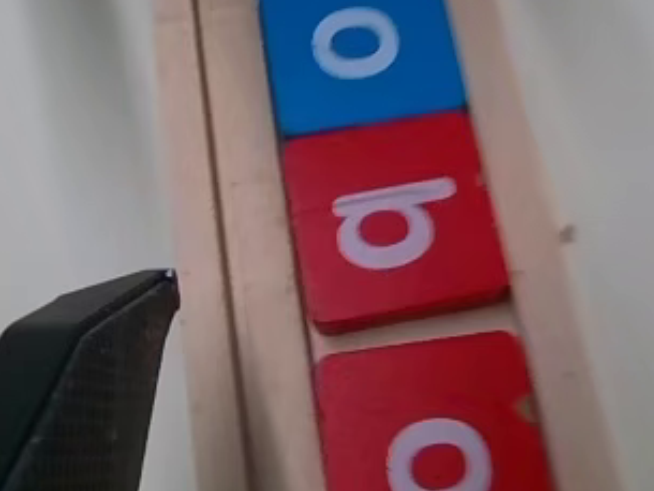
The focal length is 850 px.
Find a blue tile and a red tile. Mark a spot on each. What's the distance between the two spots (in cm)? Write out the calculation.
Blue tile: at (357, 33), depth ≈ 12.8 cm
Red tile: at (434, 451), depth ≈ 10.8 cm
Offset across the image ≈ 5.9 cm
Depth offset = 12.8 − 10.8 = 2.0 cm
Distance = √(offset across the image² + depth offset²) = √(5.9² + 2.0²) = 6.2 cm
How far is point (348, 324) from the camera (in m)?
0.12
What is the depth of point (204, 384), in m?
0.12
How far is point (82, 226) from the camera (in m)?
0.13
